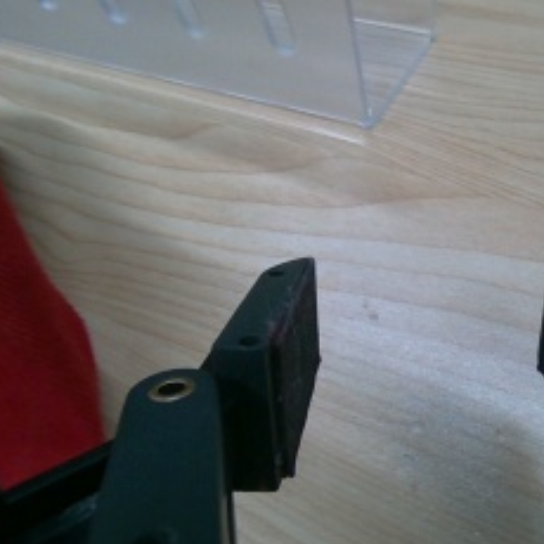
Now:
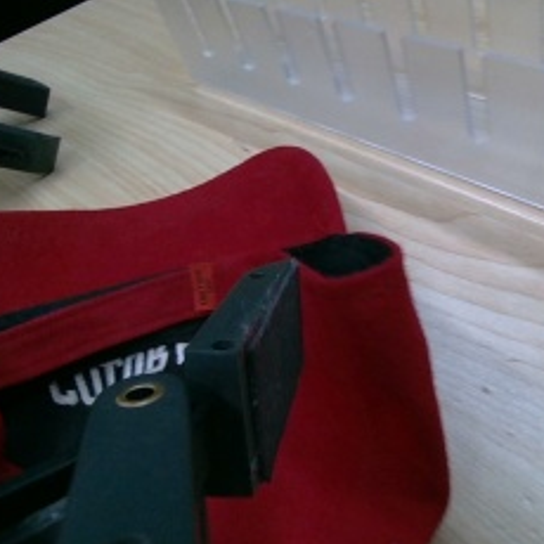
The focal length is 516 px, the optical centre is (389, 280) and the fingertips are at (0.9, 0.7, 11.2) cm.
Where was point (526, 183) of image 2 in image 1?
[258, 79]
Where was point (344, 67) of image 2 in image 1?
out of view
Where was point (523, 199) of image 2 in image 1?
[263, 100]
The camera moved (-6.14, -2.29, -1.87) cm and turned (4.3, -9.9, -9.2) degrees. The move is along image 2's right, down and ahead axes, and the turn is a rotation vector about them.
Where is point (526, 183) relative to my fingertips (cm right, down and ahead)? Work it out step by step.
Same point in image 1: (258, 79)
Lens distortion: small
Without the rotation = (258, 79) rotated by (-4.3, 9.9, 9.2) degrees = (380, 116)
Disparity in x = 380 - 526 = -146 px
Pixels from centre = 380 - 389 = -9 px
Depth = (focal length * move right - pixels from centre * move ahead) / disparity = (516 * (-6.14) - (-9) * (-1.87)) / (-146) = (-3168.24 - 16.83) / (-146) = -3185.07 / (-146) = 21.8 cm
Right of the camera = (x - centre x) * depth / focal length = (526 - 389) * 21.8 / 516 = 5.8 cm
Down from the camera = (y - centre y) * depth / focal length = (183 - 280) * 21.8 / 516 = -4.1 cm
Offset = (right, down, depth) - fingertips = (5.8, -4.1, 21.8) - (0.9, 0.7, 11.2) = (4.9, -4.8, 10.6) cm
If I closed now, would that point be between the fingertips? no
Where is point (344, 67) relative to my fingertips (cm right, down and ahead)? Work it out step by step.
Same point in image 1: out of view, so can't triangulate
Depth by eye ≈ 24.5 cm
Right of the camera = (x - centre x) * depth / focal length = (344 - 389) * 24.5 / 516 = -2.1 cm
Down from the camera = (y - centre y) * depth / focal length = (67 - 280) * 24.5 / 516 = -10.1 cm
Offset = (right, down, depth) - fingertips = (-2.1, -10.1, 24.5) - (0.9, 0.7, 11.2) = (-3.0, -10.8, 13.3) cm
If I closed now, would that point be between the fingertips? no
